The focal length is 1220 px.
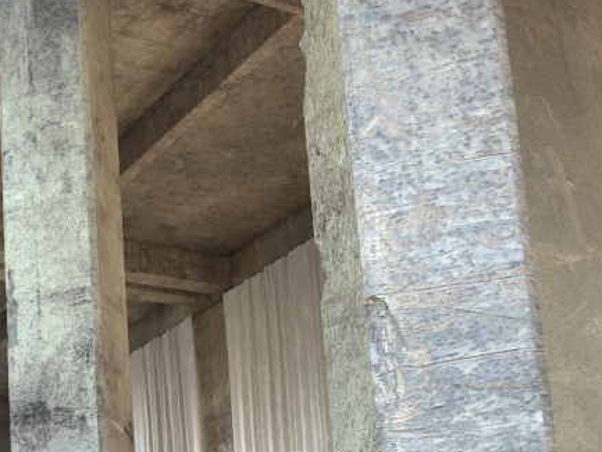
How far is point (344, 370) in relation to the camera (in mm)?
3714

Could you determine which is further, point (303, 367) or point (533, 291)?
point (303, 367)

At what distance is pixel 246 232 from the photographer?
20.2m

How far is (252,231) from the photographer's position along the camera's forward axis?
66.2ft

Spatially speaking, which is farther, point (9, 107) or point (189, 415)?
point (189, 415)

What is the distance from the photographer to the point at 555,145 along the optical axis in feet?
12.5

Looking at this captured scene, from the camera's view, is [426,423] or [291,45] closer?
[426,423]

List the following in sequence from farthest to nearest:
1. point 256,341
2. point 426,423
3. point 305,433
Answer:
point 256,341
point 305,433
point 426,423

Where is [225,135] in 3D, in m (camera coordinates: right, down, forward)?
(-1.03, -1.19, 17.08)

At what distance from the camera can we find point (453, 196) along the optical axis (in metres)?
2.45

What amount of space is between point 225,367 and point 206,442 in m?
1.38

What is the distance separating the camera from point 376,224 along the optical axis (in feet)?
8.06

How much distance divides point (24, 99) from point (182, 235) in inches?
623

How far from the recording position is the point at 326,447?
17.6m

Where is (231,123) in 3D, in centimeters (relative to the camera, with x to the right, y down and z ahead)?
(-93, -132, 1678)

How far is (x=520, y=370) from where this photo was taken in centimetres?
230

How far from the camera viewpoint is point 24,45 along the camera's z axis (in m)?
4.36

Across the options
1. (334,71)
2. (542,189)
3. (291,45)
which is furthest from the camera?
(291,45)

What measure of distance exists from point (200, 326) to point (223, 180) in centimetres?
406

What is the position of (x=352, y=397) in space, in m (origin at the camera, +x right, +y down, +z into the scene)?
(0.16, 0.51, 3.66)

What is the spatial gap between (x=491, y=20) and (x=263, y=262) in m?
17.7

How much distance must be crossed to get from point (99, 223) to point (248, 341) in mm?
15845

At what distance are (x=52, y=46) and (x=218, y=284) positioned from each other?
1649 cm
